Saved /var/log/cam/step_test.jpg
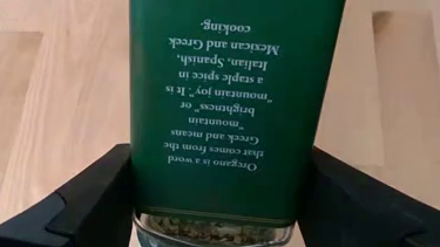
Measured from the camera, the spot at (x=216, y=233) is nine centimetres away.
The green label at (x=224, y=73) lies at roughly seven centimetres from the camera.
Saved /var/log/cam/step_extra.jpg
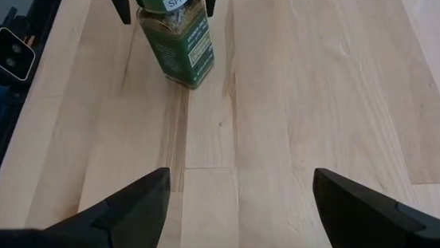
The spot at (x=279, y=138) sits twenty-three centimetres from the camera.
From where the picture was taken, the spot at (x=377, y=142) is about twenty-two centimetres away.
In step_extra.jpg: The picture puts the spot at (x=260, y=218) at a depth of twenty-one centimetres.
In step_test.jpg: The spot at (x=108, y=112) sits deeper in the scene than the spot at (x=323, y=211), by twenty-one centimetres.
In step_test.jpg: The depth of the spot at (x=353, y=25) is thirty-two centimetres.
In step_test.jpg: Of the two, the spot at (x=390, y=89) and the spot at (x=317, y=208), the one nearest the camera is the spot at (x=317, y=208).
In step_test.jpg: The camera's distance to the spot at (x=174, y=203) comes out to nine centimetres.
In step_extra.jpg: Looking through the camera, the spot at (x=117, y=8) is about nineteen centimetres away.
